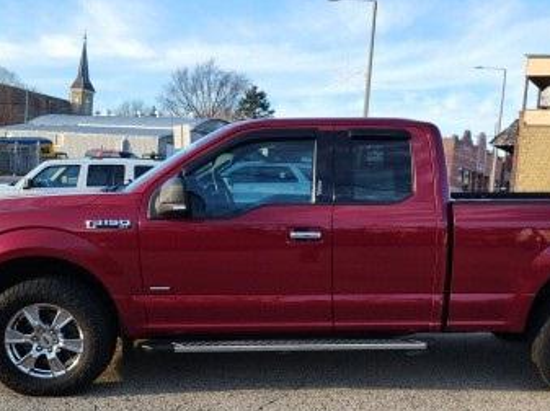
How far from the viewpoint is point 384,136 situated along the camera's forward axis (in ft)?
16.5

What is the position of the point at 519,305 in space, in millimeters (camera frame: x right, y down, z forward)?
(1713, 697, 4771)

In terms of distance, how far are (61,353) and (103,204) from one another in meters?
1.05

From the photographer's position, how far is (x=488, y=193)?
5.86 metres

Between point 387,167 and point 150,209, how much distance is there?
164 centimetres

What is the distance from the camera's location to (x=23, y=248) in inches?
191

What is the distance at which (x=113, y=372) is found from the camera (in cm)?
546

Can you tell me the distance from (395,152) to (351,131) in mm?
346

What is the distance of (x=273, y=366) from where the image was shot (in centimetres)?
561

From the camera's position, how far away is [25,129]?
263 feet

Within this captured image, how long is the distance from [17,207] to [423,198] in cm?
271

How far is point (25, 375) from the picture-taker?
191 inches

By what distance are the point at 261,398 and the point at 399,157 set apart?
6.33 ft

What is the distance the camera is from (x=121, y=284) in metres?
4.87

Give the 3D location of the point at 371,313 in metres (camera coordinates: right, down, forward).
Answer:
(0.67, 0.75, 4.85)

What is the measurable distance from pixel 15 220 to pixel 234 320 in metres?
1.56

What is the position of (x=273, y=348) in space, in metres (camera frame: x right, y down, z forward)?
(-0.01, 0.96, 4.73)

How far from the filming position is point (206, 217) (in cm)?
486
